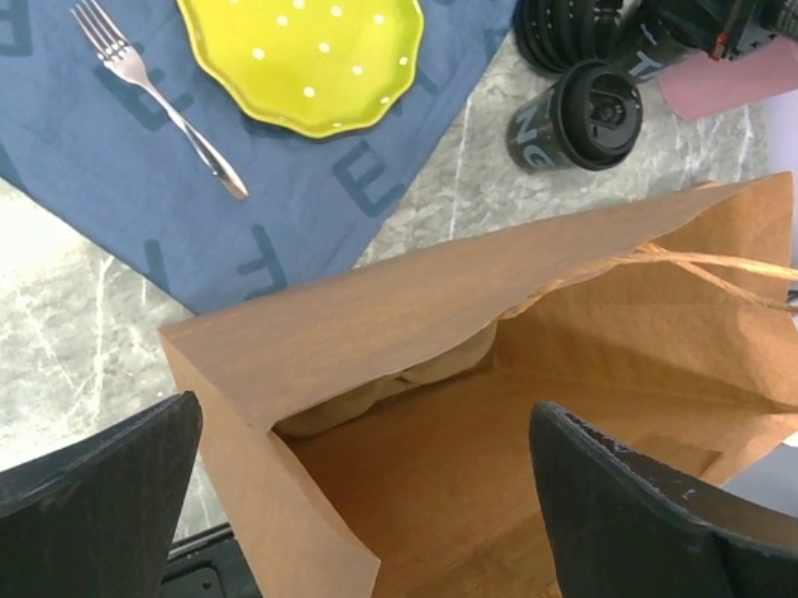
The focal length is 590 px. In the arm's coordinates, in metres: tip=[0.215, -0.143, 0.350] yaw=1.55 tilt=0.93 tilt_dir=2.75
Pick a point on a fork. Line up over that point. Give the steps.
Fork: at (119, 57)
Spot straight below the gripper: (273, 377)
Offset right in the image ≈ -0.051 m
Offset up in the image ≈ 0.208 m
Image right, in the arm's axes = (cos(yaw), sin(yaw)) = (cos(1.55), sin(1.55)) = (0.021, 1.000)
Image up, in the arm's axes = (-sin(yaw), cos(yaw)) = (-1.000, 0.021)
Move = offset right × image right + offset up × image up = -0.051 × (0.021, 1.000) + 0.208 × (-1.000, 0.021) = (-0.209, -0.047) m
Target = tip + move = (0.215, -0.143) + (-0.209, -0.047) = (0.006, -0.190) m
Length of the move = √((-0.209)² + (-0.047)²) = 0.214 m
Lined up to begin with (within 0.02 m)? 0.214 ≥ 0.02, so no
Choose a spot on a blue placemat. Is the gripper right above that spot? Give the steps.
Blue placemat: at (5, 77)
Spot straight below the gripper: (273, 377)
Offset right in the image ≈ -0.121 m
Offset up in the image ≈ 0.182 m
Image right, in the arm's axes = (cos(yaw), sin(yaw)) = (cos(1.55), sin(1.55)) = (0.021, 1.000)
Image up, in the arm's axes = (-sin(yaw), cos(yaw)) = (-1.000, 0.021)
Move = offset right × image right + offset up × image up = -0.121 × (0.021, 1.000) + 0.182 × (-1.000, 0.021) = (-0.185, -0.117) m
Target = tip + move = (0.215, -0.143) + (-0.185, -0.117) = (0.030, -0.260) m
Length of the move = √((-0.185)² + (-0.117)²) = 0.219 m
Lined up (within 0.02 m)? 0.219 ≥ 0.02, so no
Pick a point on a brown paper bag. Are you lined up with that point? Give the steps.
Brown paper bag: at (389, 528)
Spot straight below the gripper: (273, 377)
Offset right in the image ≈ 0.070 m
Offset up in the image ≈ -0.082 m
Image right, in the arm's axes = (cos(yaw), sin(yaw)) = (cos(1.55), sin(1.55)) = (0.021, 1.000)
Image up, in the arm's axes = (-sin(yaw), cos(yaw)) = (-1.000, 0.021)
Move = offset right × image right + offset up × image up = 0.070 × (0.021, 1.000) + (-0.082) × (-1.000, 0.021) = (0.083, 0.068) m
Target = tip + move = (0.215, -0.143) + (0.083, 0.068) = (0.298, -0.075) m
Length of the move = √(0.083² + 0.068²) = 0.107 m
Lined up (within 0.02 m)? 0.107 ≥ 0.02, so no
